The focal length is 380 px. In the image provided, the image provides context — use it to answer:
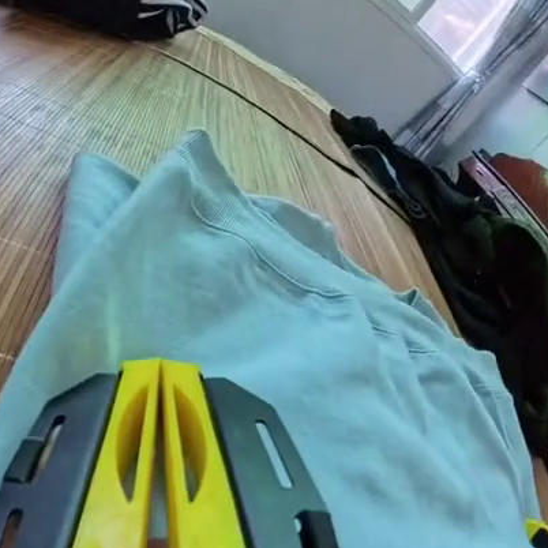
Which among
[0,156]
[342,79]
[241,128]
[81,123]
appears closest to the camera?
[0,156]

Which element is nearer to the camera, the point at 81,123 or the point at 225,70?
the point at 81,123

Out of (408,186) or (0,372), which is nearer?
(0,372)

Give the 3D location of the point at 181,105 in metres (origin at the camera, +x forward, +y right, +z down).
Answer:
(0.629, -0.137, -0.290)

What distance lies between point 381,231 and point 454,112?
9.715ft

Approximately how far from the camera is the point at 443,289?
0.96 m

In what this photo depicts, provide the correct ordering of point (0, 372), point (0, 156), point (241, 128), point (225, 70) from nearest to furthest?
point (0, 372) → point (0, 156) → point (241, 128) → point (225, 70)

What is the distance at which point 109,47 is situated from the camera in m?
0.68

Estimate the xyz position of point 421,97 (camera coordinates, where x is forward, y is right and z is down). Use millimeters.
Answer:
(3148, 1301, -1504)

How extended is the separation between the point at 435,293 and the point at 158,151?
2.221ft

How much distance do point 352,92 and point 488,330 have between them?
2.62 metres

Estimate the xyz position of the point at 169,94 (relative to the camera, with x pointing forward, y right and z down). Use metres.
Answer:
(0.635, -0.159, -0.317)

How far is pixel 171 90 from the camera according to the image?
2.161 ft

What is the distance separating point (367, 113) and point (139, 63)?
283.6 centimetres

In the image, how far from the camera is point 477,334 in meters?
0.90

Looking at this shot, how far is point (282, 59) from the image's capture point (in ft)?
9.15

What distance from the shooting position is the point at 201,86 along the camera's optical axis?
0.79 meters

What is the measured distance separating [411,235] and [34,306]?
1.02 m

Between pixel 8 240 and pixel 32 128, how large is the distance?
0.18 metres

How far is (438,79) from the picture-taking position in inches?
120.32

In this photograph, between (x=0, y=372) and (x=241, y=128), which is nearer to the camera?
(x=0, y=372)

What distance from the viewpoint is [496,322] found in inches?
38.60

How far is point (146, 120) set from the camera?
19.84 inches
